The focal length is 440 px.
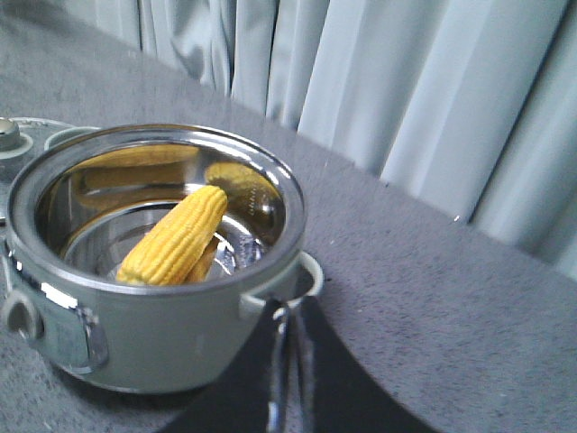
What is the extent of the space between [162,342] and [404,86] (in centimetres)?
50.7

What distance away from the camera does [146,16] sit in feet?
3.02

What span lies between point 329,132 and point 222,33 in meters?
0.28

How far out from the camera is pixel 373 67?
64.8 centimetres

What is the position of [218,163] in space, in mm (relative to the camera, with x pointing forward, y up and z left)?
(469, 46, 78)

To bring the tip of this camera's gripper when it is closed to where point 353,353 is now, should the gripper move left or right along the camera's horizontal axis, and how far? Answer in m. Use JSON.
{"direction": "right", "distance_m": 0.060}

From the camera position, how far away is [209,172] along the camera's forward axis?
0.48 meters

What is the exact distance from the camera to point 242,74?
0.81m

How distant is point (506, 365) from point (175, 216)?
365mm

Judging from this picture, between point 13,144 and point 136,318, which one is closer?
point 136,318

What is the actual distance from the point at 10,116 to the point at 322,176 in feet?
1.60

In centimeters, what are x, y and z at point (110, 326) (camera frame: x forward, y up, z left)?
(30.0, -8.0, 12.2)

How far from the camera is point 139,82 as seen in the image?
852 mm

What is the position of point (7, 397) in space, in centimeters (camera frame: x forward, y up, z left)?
(35.5, -15.2, 22.7)

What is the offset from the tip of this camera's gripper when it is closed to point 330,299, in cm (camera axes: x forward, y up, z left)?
(37.2, -7.1, -4.2)

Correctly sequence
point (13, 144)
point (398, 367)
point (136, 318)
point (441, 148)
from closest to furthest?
point (136, 318)
point (398, 367)
point (13, 144)
point (441, 148)

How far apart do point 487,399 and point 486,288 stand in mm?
160

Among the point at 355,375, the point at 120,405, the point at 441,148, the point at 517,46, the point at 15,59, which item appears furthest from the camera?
the point at 15,59

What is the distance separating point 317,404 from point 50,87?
86.6 centimetres

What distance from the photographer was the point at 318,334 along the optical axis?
91mm

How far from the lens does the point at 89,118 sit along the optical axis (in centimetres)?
72.0

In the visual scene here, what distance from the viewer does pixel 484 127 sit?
0.58m

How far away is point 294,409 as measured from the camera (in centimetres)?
10.0

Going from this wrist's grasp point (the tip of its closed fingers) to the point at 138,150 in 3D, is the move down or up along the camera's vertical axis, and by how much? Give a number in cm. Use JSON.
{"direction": "up", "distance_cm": 8.9}

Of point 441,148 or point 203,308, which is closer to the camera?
point 203,308

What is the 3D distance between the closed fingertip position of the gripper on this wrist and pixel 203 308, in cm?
20.1
